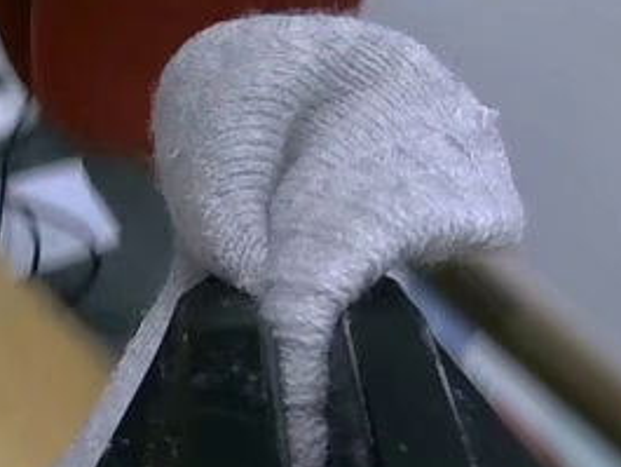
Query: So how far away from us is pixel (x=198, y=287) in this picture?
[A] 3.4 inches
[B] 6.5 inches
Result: A
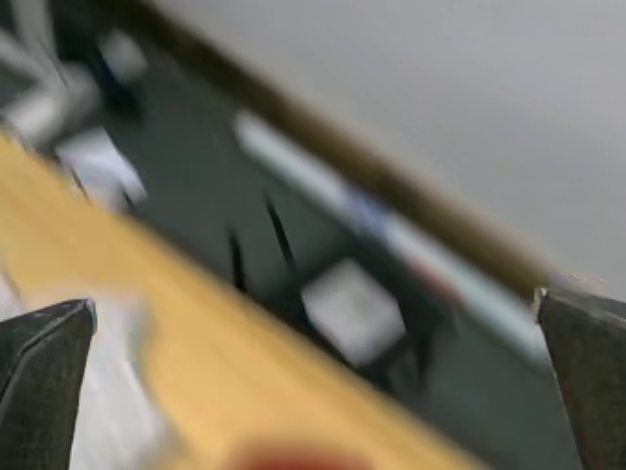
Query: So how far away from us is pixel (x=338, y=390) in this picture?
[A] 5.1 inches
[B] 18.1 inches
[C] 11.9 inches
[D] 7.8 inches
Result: C
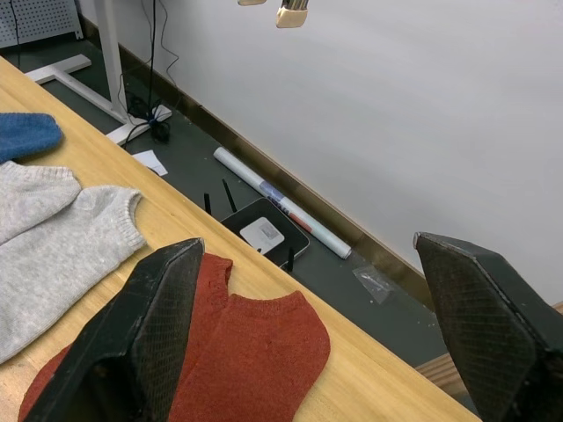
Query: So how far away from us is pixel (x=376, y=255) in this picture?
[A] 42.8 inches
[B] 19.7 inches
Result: A
